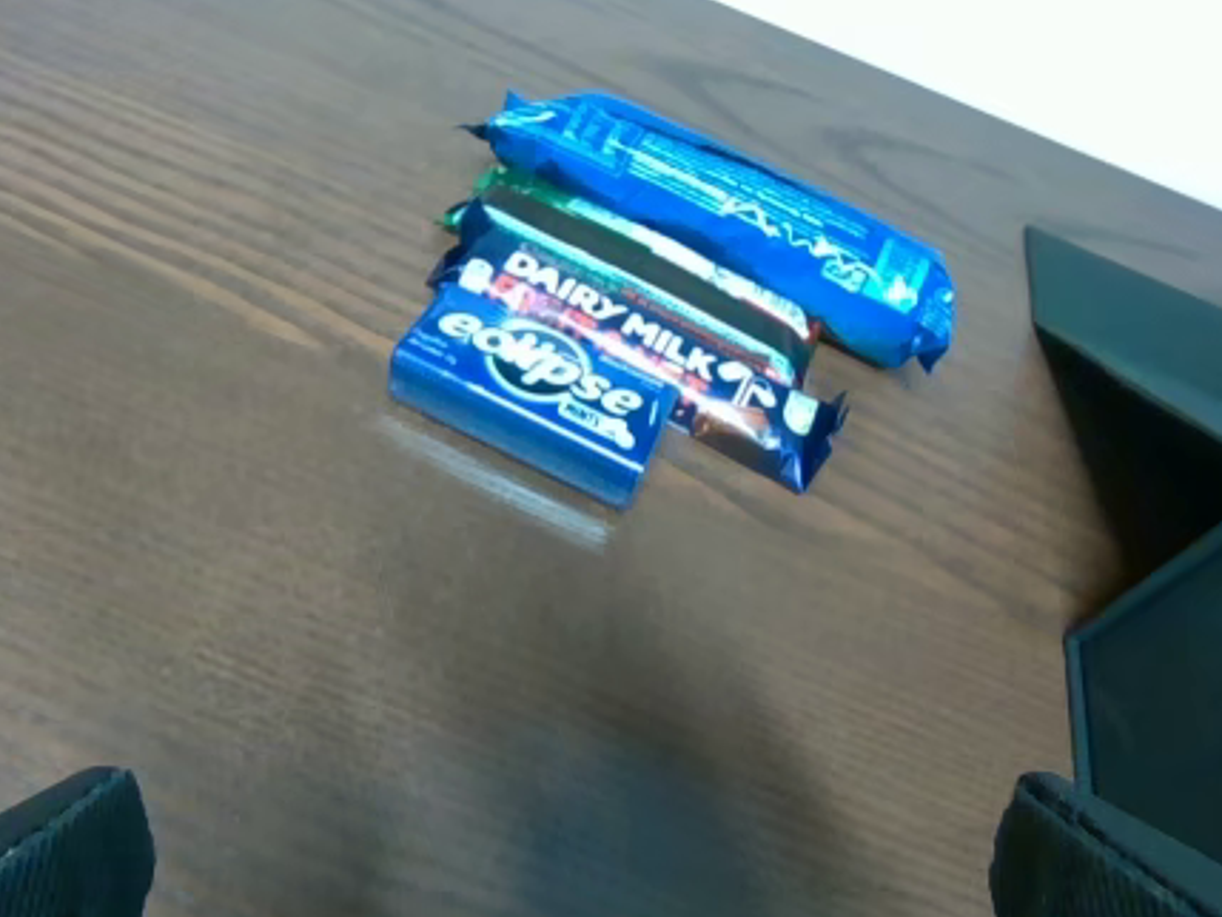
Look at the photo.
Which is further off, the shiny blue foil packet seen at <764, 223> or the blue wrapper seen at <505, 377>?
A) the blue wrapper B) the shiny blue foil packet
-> B
